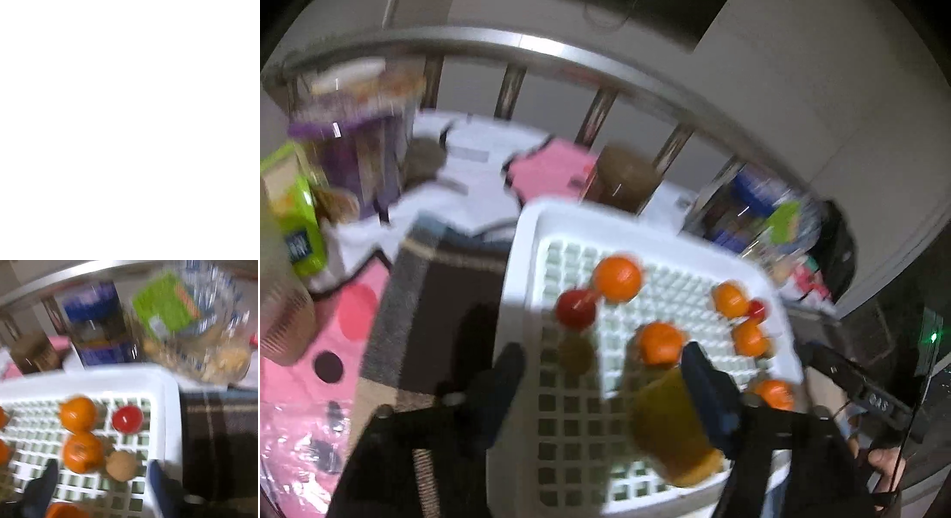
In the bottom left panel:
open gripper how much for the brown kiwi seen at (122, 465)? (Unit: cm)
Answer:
about 2.8 cm
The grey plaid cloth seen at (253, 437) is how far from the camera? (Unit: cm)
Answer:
about 14.7 cm
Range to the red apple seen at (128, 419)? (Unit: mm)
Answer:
about 166 mm
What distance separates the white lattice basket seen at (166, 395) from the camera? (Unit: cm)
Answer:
about 17.0 cm
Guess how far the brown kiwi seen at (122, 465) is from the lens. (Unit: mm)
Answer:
about 147 mm
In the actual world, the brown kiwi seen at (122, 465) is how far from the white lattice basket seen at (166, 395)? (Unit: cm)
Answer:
about 8.0 cm
